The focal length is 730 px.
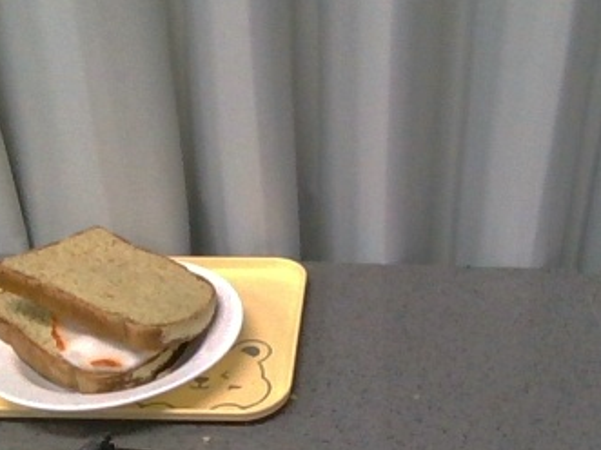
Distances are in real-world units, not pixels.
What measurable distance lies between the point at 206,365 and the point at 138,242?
245 millimetres

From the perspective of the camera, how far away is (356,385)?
540 millimetres

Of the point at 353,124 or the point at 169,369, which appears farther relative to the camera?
the point at 353,124

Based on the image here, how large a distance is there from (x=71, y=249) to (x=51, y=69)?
0.178 metres

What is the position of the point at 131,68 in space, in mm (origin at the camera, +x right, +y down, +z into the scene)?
(-146, -136, 654)

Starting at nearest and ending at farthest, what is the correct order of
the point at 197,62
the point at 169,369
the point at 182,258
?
the point at 169,369 < the point at 197,62 < the point at 182,258

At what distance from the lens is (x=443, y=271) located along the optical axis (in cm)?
70.2

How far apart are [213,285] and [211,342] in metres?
0.047

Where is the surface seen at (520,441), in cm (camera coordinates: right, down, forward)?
(15.0, 14.8, 47.4)

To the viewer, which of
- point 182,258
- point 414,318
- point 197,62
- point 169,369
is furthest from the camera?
point 182,258

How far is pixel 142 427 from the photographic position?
0.511 meters

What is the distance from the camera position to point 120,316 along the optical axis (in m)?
0.509

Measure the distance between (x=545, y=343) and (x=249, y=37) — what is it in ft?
1.179

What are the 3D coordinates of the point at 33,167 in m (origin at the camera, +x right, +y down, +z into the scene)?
(-0.258, -0.054, 0.723)

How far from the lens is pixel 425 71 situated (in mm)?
665

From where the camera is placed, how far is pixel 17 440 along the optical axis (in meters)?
0.503

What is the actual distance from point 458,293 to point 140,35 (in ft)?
1.189

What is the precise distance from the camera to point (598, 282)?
2.198ft

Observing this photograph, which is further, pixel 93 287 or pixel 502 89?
pixel 502 89

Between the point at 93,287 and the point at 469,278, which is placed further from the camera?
the point at 469,278

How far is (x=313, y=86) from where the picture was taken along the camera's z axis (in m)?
0.696

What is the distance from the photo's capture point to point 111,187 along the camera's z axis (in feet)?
2.275

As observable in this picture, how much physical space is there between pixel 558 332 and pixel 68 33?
0.483 meters
